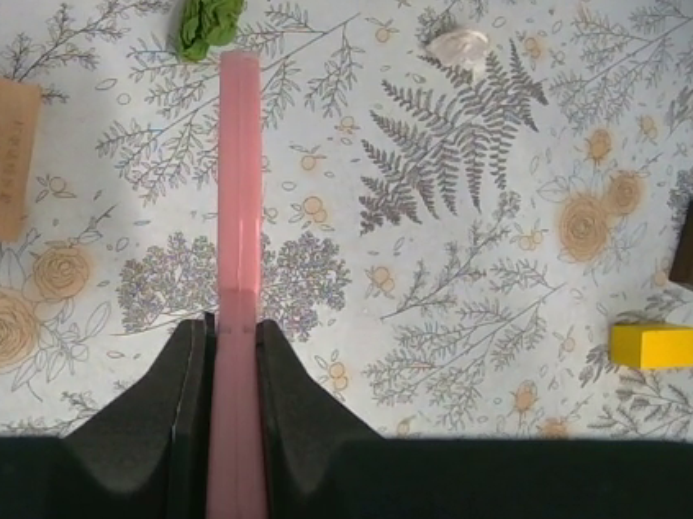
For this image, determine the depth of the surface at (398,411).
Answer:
43.4cm
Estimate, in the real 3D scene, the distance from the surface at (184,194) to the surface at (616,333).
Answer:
30.9cm
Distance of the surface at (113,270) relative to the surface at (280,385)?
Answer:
27.2cm
